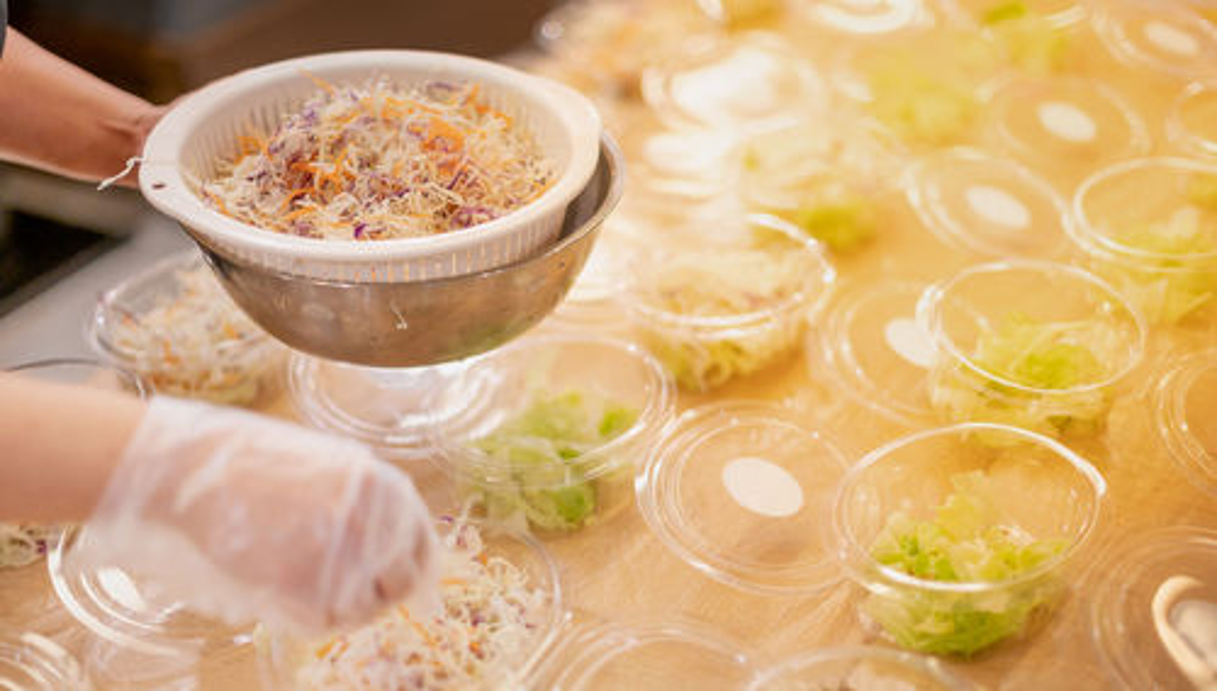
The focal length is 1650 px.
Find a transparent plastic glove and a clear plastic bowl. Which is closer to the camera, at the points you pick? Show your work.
Transparent plastic glove: pixel (264, 521), depth ≈ 71.2 cm
Clear plastic bowl: pixel (982, 504), depth ≈ 88.3 cm
Comparison: 71.2 < 88.3
Closer: transparent plastic glove
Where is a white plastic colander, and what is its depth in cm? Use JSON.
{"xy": [363, 261], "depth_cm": 81.2}
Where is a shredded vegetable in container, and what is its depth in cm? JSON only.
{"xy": [383, 164], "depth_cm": 89.0}
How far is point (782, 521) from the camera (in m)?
0.909
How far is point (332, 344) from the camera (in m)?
0.870
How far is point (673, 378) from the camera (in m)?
0.993
